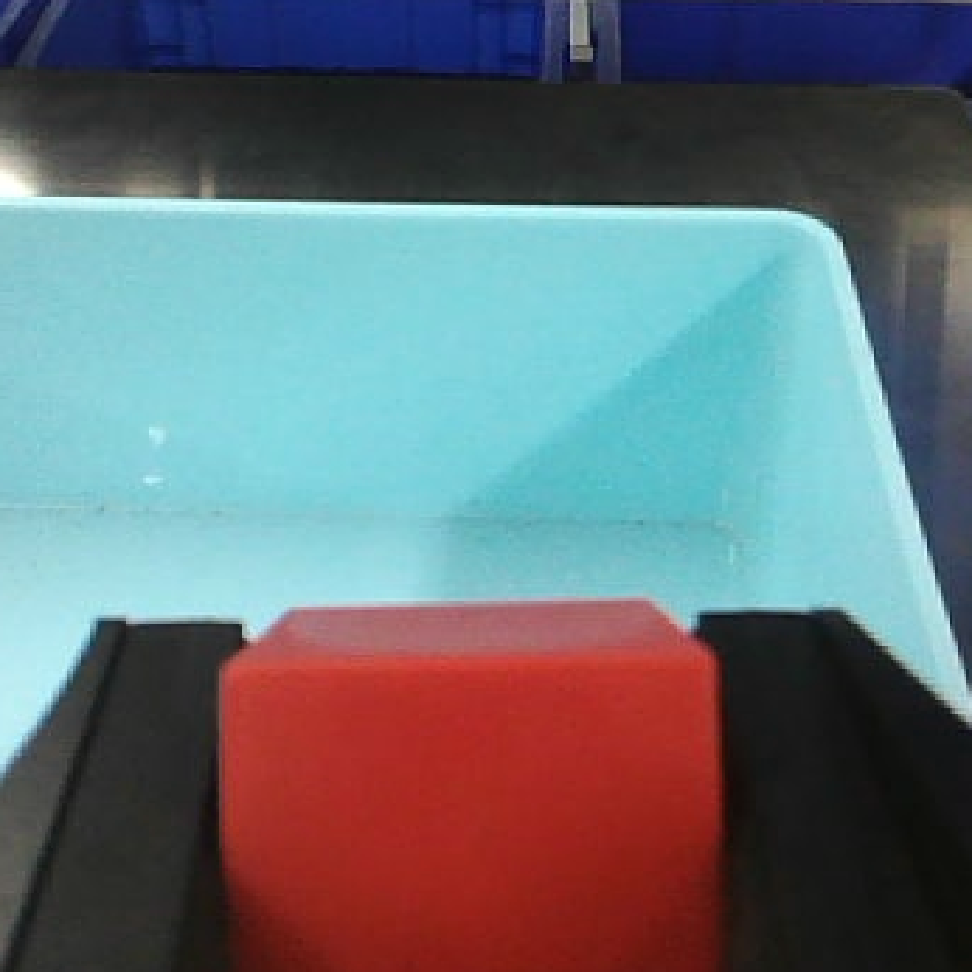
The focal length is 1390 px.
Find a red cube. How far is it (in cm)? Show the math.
Location: (473, 790)
Edge pixels: (223, 825), (720, 825)
Span in the image = 720 - 223 = 497 px
Real span ≈ 3.1 cm
Depth = focal length * real span / span in the image = 1390 * 3.1 / 497 = 8.7 cm
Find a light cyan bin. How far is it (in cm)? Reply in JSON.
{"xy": [66, 411], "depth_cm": 36.6}
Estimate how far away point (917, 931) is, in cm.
7.4
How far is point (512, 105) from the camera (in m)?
0.578
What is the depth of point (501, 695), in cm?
8.8
